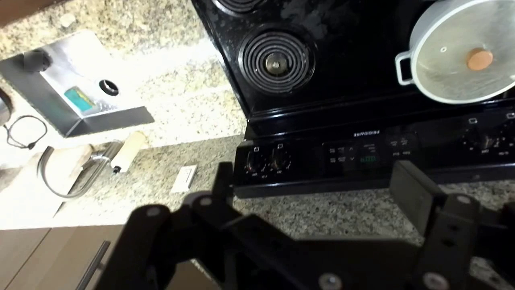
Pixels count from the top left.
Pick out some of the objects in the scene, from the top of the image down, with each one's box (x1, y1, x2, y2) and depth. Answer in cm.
black electric stove: [192, 0, 515, 197], 91.7 cm
white pot: [395, 0, 515, 104], 65.2 cm
stainless steel sink: [0, 30, 154, 137], 126.3 cm
green sponge: [64, 87, 95, 112], 132.1 cm
metal faucet: [37, 141, 123, 201], 126.7 cm
white wall outlet: [171, 165, 197, 193], 104.8 cm

